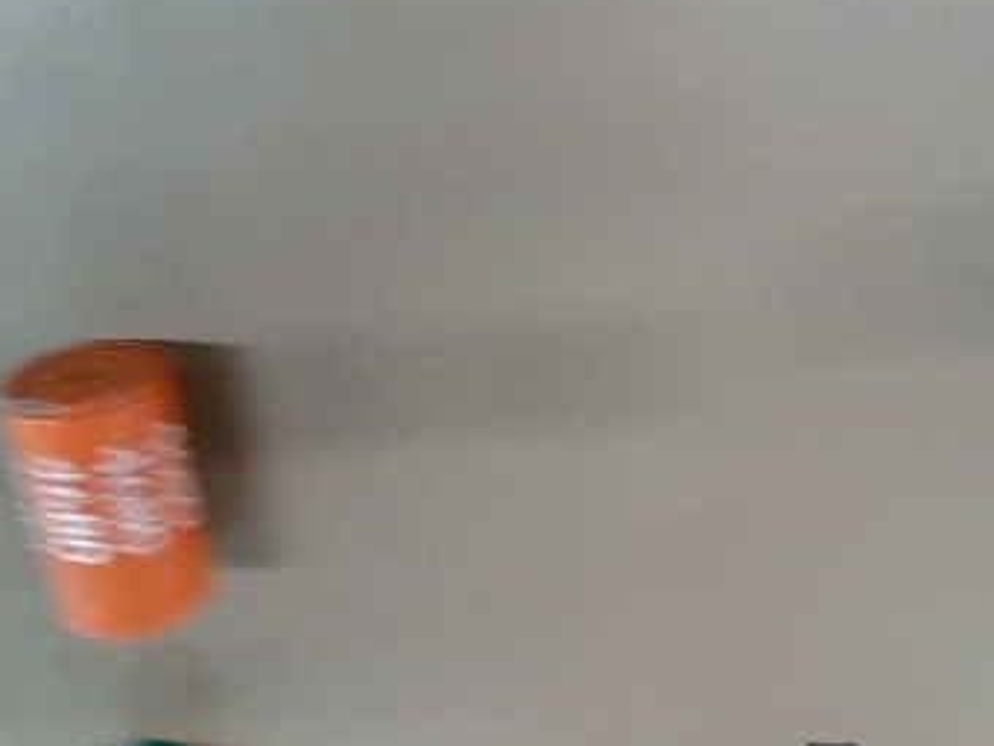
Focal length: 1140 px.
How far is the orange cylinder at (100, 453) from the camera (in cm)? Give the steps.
True span ≈ 8.9 cm
Edges: (78, 345), (137, 635)
Span in pixels = sqrt((137 - 78)^2 + (635 - 345)^2) = 296 px
Depth = focal length * true span / span in pixels = 1140 * 8.9 / 296 = 34.3 cm
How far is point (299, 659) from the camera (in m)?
0.388
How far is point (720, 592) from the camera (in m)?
0.354
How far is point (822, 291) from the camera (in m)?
0.309
